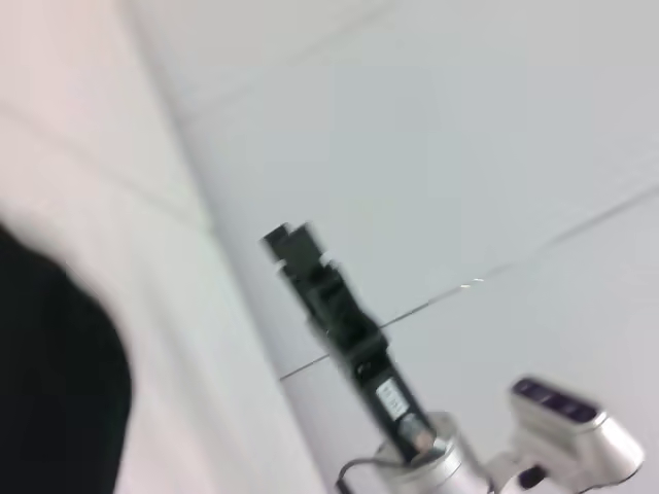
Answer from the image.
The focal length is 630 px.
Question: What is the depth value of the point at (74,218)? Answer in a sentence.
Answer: The range from the camera to the point at (74,218) is 417 millimeters.

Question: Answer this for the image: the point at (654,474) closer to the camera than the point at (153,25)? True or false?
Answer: true

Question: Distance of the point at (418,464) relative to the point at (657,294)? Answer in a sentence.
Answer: The estimated distance from the point at (418,464) to the point at (657,294) is 438 millimeters.

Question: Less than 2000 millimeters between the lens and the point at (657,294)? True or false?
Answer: true

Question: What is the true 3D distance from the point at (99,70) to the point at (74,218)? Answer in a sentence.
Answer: Measured point to point, the point at (99,70) and the point at (74,218) are 243 millimeters apart.

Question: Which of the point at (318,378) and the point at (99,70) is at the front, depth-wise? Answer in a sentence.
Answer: Of the point at (318,378) and the point at (99,70), nearest the camera position is the point at (99,70).

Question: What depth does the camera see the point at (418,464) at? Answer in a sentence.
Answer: Along the camera's viewing axis, the point at (418,464) is 419 millimeters out.

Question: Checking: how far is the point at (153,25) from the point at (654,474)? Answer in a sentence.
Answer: Taking depth into account, the point at (153,25) and the point at (654,474) are 837 millimeters apart.

